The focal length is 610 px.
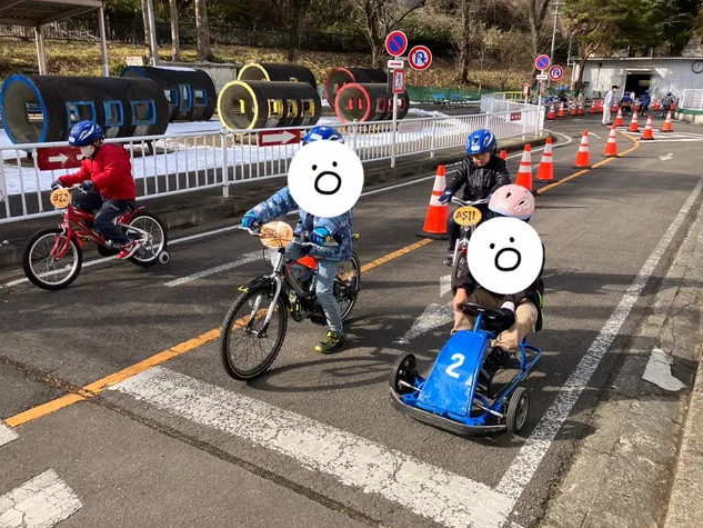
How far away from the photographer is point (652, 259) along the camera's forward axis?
7560 millimetres

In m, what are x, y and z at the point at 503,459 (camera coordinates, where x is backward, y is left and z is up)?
(-3.44, -0.87, -1.12)

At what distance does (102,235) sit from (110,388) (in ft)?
9.47

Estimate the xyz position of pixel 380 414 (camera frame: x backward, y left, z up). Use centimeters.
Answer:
(-390, -19, -97)

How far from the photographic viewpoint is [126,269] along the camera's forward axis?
692cm

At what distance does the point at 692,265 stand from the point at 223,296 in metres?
5.58

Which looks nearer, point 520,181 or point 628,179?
point 520,181

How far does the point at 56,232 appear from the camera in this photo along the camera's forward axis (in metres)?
6.22

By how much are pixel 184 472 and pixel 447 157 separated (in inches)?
559

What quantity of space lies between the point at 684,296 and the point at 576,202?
5142 mm

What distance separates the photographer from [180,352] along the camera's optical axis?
15.5 feet

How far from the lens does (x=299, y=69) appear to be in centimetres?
2548

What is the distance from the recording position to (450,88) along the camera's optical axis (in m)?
46.3

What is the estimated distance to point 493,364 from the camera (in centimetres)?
392

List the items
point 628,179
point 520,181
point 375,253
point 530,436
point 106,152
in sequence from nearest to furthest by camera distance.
point 530,436, point 106,152, point 375,253, point 520,181, point 628,179

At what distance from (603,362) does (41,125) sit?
50.0ft

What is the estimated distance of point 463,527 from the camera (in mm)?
2857

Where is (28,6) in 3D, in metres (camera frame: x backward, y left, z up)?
(-17.07, 8.97, 7.15)

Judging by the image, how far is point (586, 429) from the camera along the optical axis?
3.75m

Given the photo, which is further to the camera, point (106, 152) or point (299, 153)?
point (106, 152)

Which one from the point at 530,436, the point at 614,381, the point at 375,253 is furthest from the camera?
the point at 375,253

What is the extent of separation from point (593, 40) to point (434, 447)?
176ft

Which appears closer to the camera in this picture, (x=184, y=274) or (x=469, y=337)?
(x=469, y=337)
